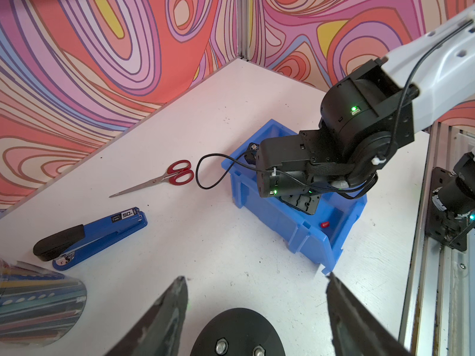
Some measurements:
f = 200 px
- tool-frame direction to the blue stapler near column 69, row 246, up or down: down
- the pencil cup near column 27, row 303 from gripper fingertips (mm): 320
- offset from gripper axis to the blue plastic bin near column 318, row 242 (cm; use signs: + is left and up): -9.5, -13.2
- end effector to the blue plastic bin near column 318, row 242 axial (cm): 16.2
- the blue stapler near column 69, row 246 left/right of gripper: left
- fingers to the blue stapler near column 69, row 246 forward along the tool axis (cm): 17.8
